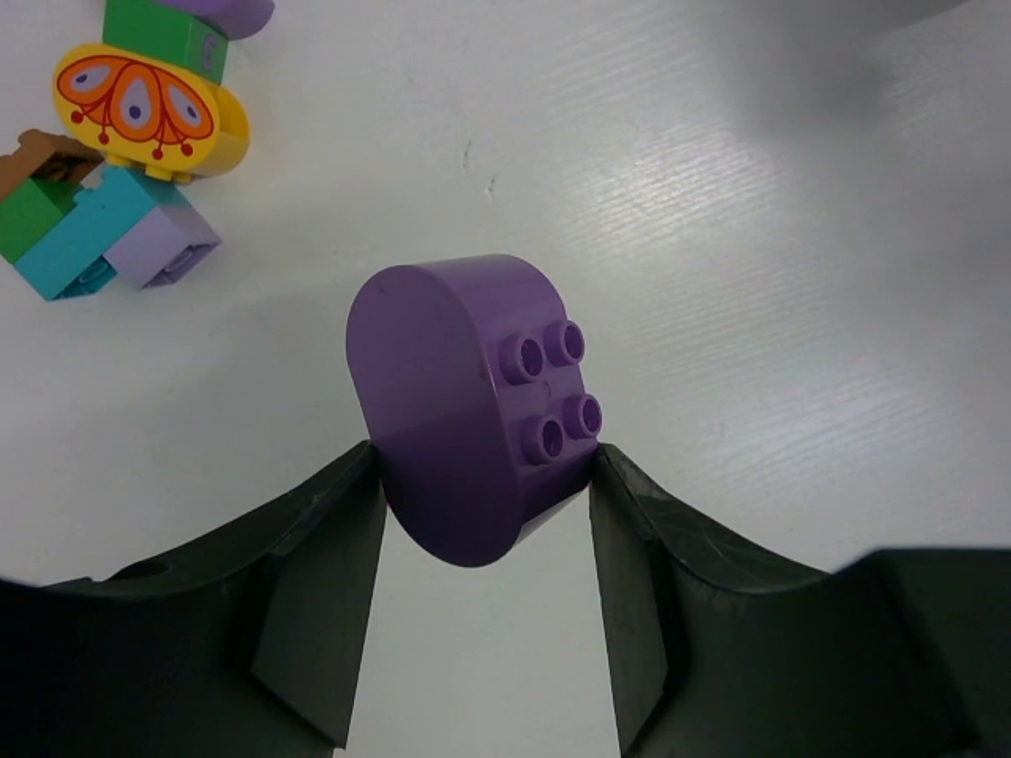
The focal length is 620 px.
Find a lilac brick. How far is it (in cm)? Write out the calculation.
Location: (169, 240)
Endpoints: (127, 280), (198, 215)
Size in pixels = √((198 - 127)² + (280 - 215)²) = 96 px
Physical size ≈ 4.0 cm
Distance = focal length · physical size / size in pixels = 620 · 4.0 / 96 = 25.8 cm
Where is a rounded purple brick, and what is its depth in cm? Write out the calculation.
Location: (465, 348)
Endpoints: (440, 262), (519, 538)
Size in pixels = √((519 - 440)² + (538 - 262)²) = 287 px
Physical size ≈ 5.7 cm
Distance = focal length · physical size / size in pixels = 620 · 5.7 / 287 = 12.3 cm
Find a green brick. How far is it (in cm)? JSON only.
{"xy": [37, 206], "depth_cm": 24.4}
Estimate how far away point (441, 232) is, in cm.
28.1
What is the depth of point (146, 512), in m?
0.312
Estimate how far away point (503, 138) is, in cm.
27.1
